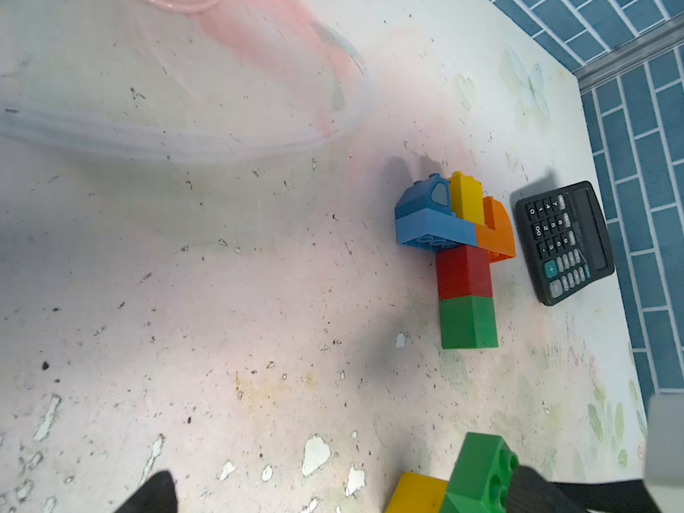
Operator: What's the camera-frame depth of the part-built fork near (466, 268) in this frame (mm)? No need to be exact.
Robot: Approximately 305 millimetres.
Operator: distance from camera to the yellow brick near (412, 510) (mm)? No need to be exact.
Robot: Approximately 231 millimetres.
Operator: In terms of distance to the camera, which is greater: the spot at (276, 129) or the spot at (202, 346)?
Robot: The spot at (276, 129).
